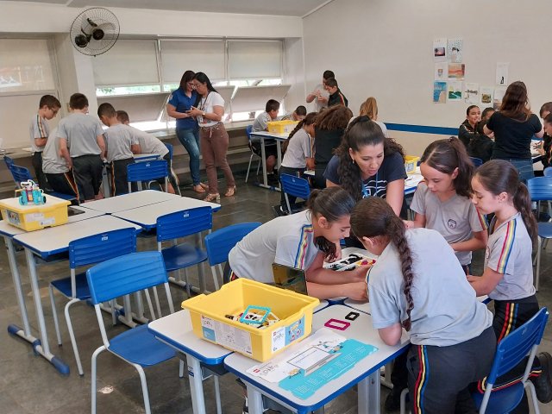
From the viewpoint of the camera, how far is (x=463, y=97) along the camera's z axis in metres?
7.36

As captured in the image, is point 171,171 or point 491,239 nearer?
point 491,239

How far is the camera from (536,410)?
2.29 m

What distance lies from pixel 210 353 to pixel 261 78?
330 inches

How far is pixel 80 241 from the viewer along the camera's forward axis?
3047mm

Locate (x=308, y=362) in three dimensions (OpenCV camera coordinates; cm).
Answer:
(11, 51, 174)

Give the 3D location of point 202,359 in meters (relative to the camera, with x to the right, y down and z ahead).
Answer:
(-0.25, 0.52, 1.81)

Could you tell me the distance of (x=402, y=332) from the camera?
190 cm

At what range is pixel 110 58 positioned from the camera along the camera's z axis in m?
7.68

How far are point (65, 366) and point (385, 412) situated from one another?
6.17 ft

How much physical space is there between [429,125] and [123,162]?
14.7ft

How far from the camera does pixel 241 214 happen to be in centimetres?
637

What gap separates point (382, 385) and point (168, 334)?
4.46 ft

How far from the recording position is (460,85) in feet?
24.2

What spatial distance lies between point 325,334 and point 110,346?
116cm

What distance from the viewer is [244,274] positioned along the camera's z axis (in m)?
2.42

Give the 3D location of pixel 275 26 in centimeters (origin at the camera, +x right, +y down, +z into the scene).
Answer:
(-1, -312, 909)

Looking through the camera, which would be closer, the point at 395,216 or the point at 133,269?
the point at 395,216

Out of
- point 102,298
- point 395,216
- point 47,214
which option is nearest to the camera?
point 395,216

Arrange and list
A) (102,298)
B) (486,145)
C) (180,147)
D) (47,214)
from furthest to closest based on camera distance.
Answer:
(180,147) → (486,145) → (47,214) → (102,298)

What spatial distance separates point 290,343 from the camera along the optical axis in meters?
1.83

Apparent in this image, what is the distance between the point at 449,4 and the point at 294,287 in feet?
21.2

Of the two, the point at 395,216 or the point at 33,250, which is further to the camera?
the point at 33,250
